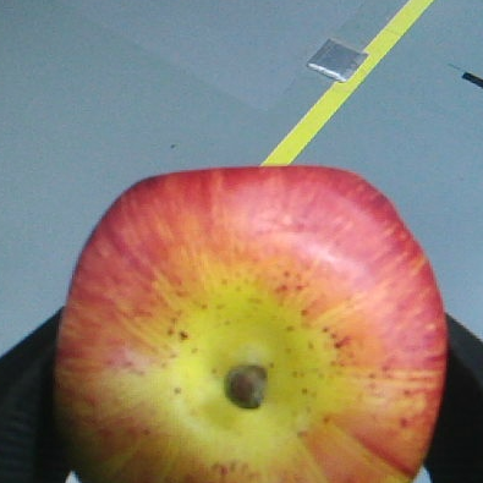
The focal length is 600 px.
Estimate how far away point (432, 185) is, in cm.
133.1
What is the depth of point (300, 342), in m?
0.10
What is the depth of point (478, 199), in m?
1.30
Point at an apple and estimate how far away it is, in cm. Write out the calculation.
Position in the image: (251, 358)
Opposite edges: (58, 340), (445, 340)
Span in pixels = 445 − 58 = 387 px
Physical span ≈ 6.4 cm
Depth = focal length × physical span / span in pixels = 600 × 6.4 / 387 = 9.9 cm
